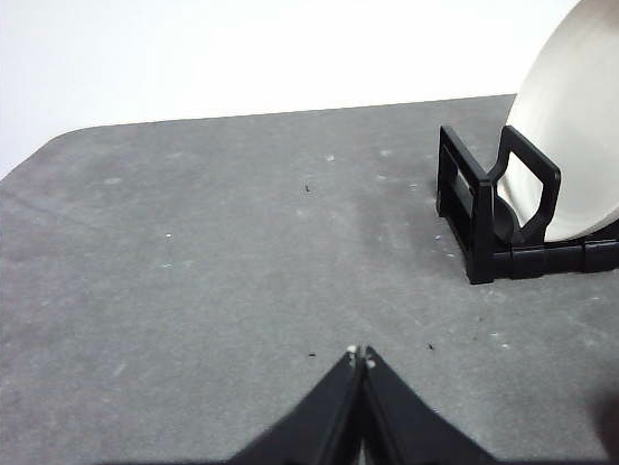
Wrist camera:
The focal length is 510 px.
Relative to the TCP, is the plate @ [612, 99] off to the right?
yes
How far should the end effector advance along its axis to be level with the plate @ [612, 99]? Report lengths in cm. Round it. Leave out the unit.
28
